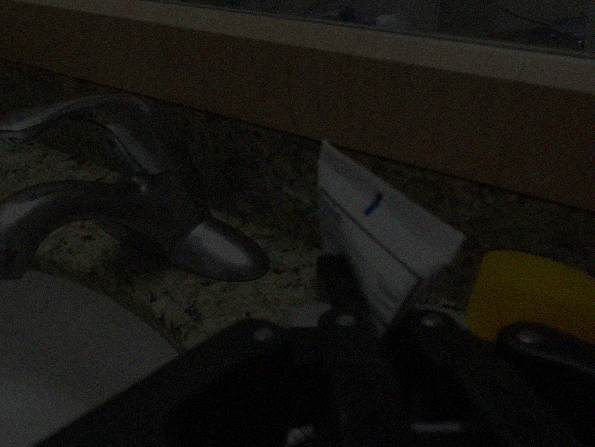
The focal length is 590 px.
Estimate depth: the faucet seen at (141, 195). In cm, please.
36.4
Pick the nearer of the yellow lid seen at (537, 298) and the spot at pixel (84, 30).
yellow lid seen at (537, 298)
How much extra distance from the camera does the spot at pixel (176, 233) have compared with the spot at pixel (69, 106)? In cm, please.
7.4
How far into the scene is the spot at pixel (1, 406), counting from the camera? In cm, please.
38.4
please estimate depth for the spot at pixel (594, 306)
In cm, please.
17.9
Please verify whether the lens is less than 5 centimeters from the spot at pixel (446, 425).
Nope.
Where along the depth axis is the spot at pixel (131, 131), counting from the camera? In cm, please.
34.9
